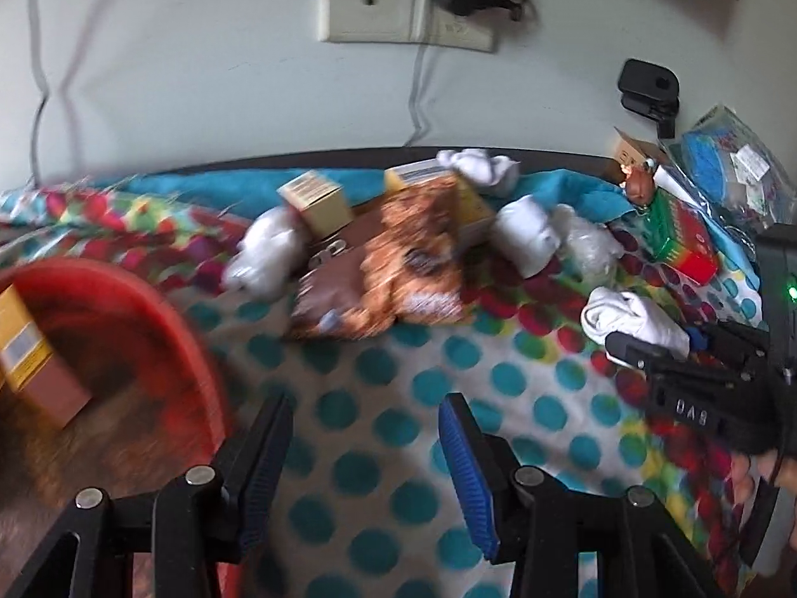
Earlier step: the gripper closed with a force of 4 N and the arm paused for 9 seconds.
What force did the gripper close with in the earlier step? 4 N
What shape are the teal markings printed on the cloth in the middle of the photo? round dots
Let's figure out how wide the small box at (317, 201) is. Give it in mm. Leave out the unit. 34
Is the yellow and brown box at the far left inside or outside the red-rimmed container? Inside
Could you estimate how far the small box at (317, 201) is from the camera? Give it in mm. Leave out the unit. 256
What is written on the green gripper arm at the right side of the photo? The gripper arm at the right is black, not green, and it has white lettering on it.
